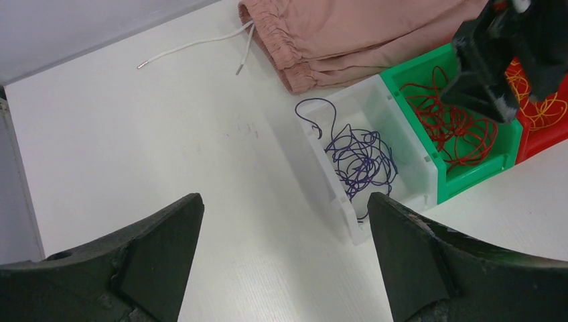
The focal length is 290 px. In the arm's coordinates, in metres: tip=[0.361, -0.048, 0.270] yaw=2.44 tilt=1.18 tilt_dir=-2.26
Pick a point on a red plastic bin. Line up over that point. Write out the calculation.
Red plastic bin: pixel (539, 139)
Where the gripper would land: (295, 230)
Error right in the image ~ 0.328 m
Error up in the image ~ 0.111 m
Image right, in the arm's axes = (cos(yaw), sin(yaw)) = (cos(2.44), sin(2.44)) = (-0.764, 0.645)
Image up, in the arm's axes = (-sin(yaw), cos(yaw)) = (-0.645, -0.764)
Move = error right * image right + error up * image up = 0.328 * (-0.764, 0.645) + 0.111 * (-0.645, -0.764) = (-0.322, 0.127) m
Target = tip + move = (0.361, -0.048) + (-0.322, 0.127) = (0.039, 0.079) m
Length of the move = sqrt((-0.322)**2 + 0.127**2) = 0.346 m
Already lined up (within 0.02 m)? 0.346 >= 0.02, so no
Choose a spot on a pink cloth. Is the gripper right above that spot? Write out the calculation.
Pink cloth: pixel (330, 41)
Where the gripper would land: (295, 230)
Error right in the image ~ 0.057 m
Error up in the image ~ 0.261 m
Image right, in the arm's axes = (cos(yaw), sin(yaw)) = (cos(2.44), sin(2.44)) = (-0.764, 0.645)
Image up, in the arm's axes = (-sin(yaw), cos(yaw)) = (-0.645, -0.764)
Move = error right * image right + error up * image up = 0.057 * (-0.764, 0.645) + 0.261 * (-0.645, -0.764) = (-0.212, -0.163) m
Target = tip + move = (0.361, -0.048) + (-0.212, -0.163) = (0.149, -0.211) m
Length of the move = sqrt((-0.212)**2 + (-0.163)**2) = 0.267 m
Lined up (within 0.02 m)? 0.267 >= 0.02, so no
